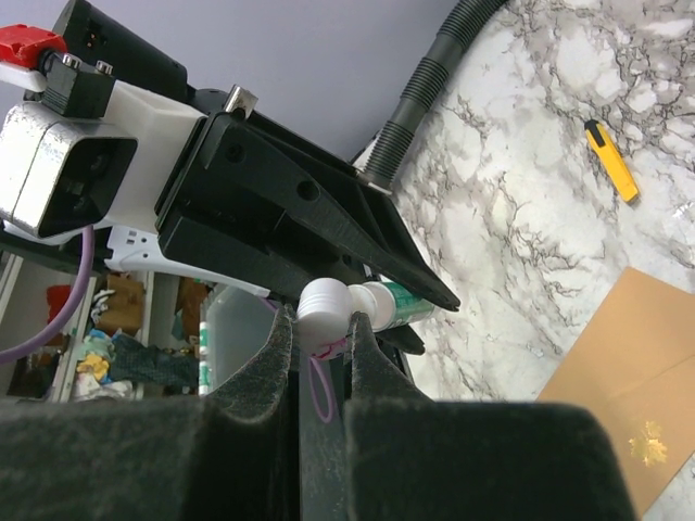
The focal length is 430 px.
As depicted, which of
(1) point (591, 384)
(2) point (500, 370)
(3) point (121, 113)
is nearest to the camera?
(3) point (121, 113)

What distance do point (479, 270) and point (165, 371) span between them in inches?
76.94

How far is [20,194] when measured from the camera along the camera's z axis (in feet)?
0.45

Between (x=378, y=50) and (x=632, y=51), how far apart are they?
355 mm

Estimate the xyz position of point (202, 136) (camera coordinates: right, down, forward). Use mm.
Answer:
(-60, -51, 170)

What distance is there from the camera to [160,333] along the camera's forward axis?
2.45 metres

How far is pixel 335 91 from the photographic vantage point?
69.5cm

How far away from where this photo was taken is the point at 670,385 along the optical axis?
1.050 feet

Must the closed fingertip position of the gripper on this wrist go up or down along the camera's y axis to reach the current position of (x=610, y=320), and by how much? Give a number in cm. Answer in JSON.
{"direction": "down", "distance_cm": 3.0}

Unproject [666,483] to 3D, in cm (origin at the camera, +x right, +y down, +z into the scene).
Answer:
(23.0, 16.1, 30.7)

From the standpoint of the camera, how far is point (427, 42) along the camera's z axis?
2.158ft

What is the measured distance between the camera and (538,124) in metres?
0.48

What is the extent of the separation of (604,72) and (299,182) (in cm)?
41.7

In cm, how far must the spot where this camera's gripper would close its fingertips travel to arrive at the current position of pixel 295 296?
4.8

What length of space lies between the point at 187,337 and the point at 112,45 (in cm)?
251.6

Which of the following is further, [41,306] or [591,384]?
[41,306]

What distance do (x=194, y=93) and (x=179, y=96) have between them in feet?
0.11

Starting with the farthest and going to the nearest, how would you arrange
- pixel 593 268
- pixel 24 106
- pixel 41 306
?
1. pixel 41 306
2. pixel 593 268
3. pixel 24 106

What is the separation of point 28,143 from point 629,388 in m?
0.41

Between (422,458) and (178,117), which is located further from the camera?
(178,117)

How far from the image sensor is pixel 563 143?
17.67 inches

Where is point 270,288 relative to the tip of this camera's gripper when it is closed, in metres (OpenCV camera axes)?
(-0.030, -0.008, 0.044)

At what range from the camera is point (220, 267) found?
0.614 feet

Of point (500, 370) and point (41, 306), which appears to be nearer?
point (500, 370)

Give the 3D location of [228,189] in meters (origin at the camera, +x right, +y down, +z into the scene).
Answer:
(-0.054, -0.032, 0.186)

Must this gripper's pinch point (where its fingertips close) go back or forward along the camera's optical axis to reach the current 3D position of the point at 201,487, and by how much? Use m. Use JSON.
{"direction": "back", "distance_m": 0.108}

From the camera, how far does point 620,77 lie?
41.9 cm
